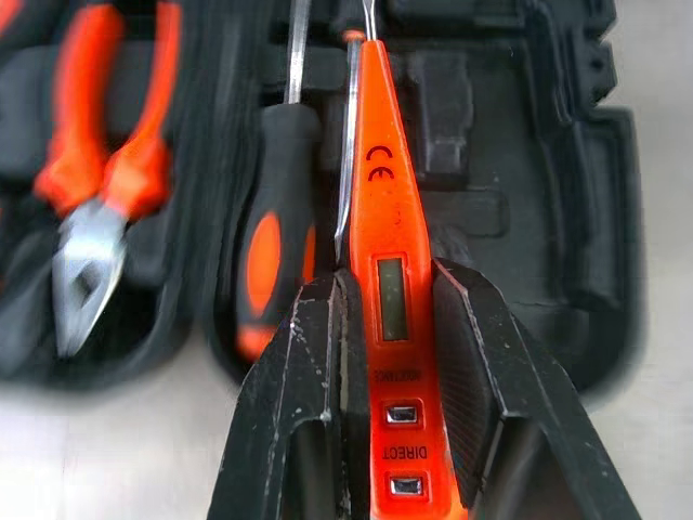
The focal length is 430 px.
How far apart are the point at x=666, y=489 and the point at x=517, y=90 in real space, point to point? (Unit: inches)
5.9 inches
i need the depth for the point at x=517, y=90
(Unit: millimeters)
166 millimeters
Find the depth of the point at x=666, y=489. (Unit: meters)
0.139 meters
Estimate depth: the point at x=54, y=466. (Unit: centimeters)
14.4 centimeters
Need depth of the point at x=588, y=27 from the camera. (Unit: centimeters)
16.2 centimeters
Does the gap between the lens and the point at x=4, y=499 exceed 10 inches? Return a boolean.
false
